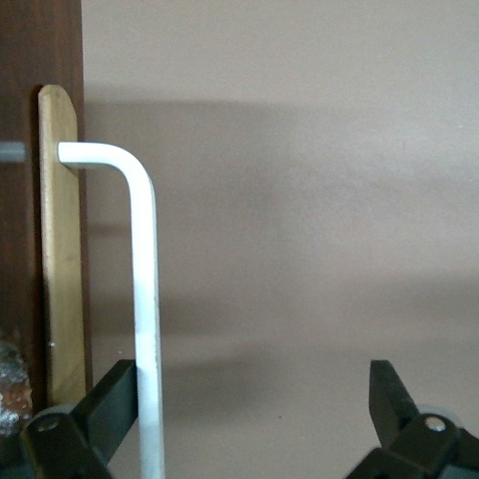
What is the distance between the camera and the white handle located at 144,300, in cm? No need to be exact. Return JSON.
Answer:
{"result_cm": 13}
Does reaching the white handle located at 144,300 mean moving the hand left or right? Return JSON.
Answer:
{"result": "left"}
